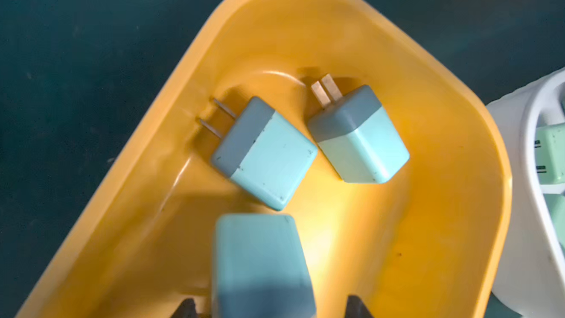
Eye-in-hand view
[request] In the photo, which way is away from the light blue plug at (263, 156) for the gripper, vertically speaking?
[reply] Down.
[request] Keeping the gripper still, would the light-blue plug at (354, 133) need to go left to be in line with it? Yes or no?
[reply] Yes.
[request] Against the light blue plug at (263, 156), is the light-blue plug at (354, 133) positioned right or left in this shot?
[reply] Right.
